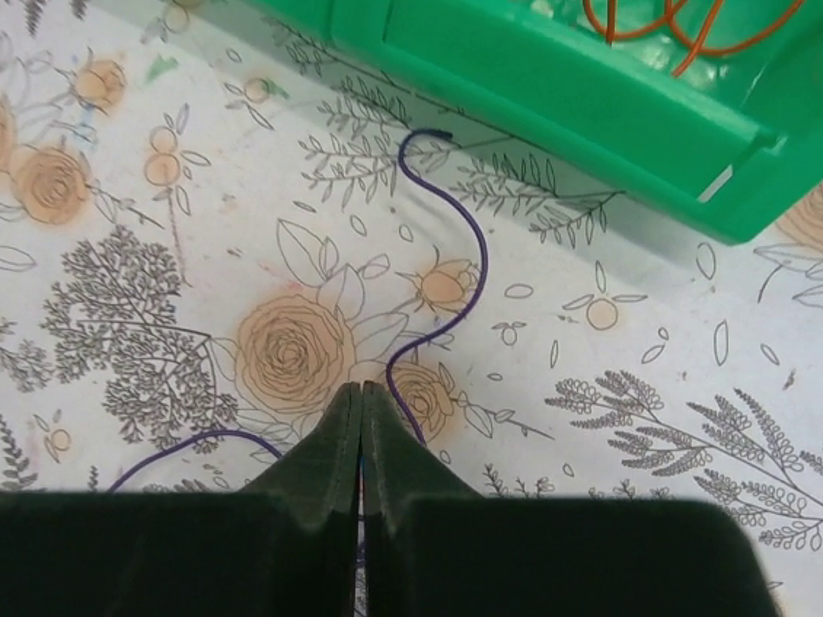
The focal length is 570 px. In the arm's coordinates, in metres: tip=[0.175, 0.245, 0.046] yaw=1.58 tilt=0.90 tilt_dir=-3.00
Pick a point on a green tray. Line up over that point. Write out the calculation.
Green tray: at (721, 143)
Spot straight below the gripper: (382, 385)
Error right in the image ≈ 0.085 m
Error up in the image ≈ 0.060 m
Image right, in the arm's axes = (cos(yaw), sin(yaw)) = (cos(1.58), sin(1.58)) = (-0.009, 1.000)
Image up, in the arm's axes = (-sin(yaw), cos(yaw)) = (-1.000, -0.009)
Move = error right · image right + error up · image up = 0.085 · (-0.009, 1.000) + 0.060 · (-1.000, -0.009) = (-0.061, 0.084) m
Target = tip + move = (0.175, 0.245) + (-0.061, 0.084) = (0.114, 0.329) m
Length of the move = √((-0.061)² + 0.084²) = 0.104 m
Lined up before moving (within 0.02 m)? 0.104 ≥ 0.02, so no
